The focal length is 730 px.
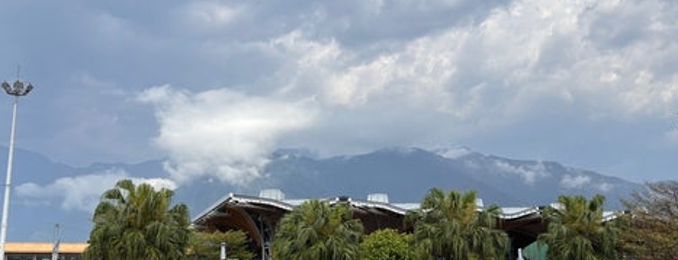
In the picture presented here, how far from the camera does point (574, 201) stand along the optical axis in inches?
1336

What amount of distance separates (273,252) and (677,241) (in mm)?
18914

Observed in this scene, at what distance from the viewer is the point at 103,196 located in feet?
112

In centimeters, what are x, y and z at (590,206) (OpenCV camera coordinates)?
(1187, 365, 3366)

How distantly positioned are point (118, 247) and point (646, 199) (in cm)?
2581

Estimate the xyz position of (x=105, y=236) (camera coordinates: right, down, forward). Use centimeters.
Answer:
(-1036, 472, 3345)

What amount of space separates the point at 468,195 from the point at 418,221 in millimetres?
2112

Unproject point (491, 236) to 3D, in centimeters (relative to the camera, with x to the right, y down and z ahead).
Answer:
(571, 397, 2692)

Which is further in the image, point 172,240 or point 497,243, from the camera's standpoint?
point 172,240

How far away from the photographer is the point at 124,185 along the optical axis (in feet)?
114

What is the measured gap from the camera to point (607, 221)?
3542 centimetres

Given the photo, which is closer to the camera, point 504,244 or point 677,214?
point 504,244

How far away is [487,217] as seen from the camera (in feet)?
89.0

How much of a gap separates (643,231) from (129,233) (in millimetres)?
23781

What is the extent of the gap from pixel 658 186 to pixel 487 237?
15107mm

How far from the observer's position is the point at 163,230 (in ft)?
110

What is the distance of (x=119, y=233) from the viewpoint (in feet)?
110

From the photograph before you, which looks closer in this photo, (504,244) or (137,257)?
(504,244)

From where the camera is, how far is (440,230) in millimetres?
26459

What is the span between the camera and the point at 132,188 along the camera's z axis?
113 feet

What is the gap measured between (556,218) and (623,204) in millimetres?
6245
